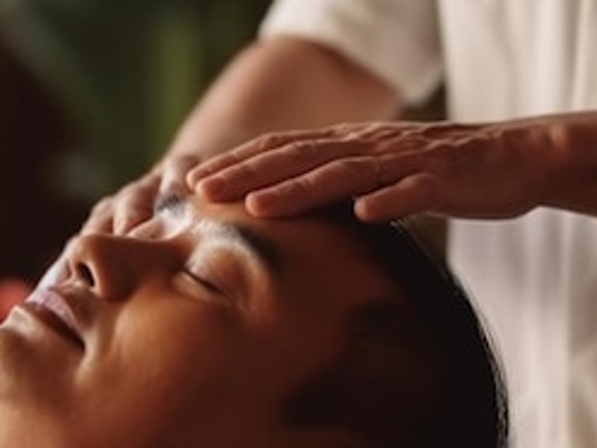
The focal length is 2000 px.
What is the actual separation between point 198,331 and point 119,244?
91mm

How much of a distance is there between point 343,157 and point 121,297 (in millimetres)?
174

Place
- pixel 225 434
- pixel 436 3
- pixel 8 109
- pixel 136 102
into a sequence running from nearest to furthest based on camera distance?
pixel 225 434 < pixel 436 3 < pixel 136 102 < pixel 8 109

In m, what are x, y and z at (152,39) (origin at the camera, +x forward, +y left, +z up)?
(2.77, 0.20, 0.26)

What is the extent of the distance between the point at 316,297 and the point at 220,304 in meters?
0.06

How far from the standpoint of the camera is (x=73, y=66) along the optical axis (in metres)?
2.69

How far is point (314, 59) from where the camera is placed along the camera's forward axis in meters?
1.85

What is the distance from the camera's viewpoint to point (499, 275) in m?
1.76

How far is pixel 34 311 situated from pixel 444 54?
652 mm

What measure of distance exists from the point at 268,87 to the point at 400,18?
0.47 feet

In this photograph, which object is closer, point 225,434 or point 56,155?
point 225,434

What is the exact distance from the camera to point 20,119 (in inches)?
131

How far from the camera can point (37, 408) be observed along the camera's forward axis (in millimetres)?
1286

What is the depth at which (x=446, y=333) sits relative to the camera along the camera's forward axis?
53.5 inches

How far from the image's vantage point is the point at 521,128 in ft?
4.47

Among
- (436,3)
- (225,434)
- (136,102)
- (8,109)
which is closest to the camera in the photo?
(225,434)

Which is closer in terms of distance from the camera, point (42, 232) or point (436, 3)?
point (436, 3)

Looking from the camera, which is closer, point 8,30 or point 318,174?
point 318,174

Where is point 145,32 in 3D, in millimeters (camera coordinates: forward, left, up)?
(2755, 211, 265)

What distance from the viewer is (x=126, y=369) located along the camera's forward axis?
129 centimetres

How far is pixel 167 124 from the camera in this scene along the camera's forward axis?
2.74m

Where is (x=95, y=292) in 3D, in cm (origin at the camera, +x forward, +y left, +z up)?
(133, 14, -5)

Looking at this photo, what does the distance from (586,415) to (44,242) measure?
182 cm
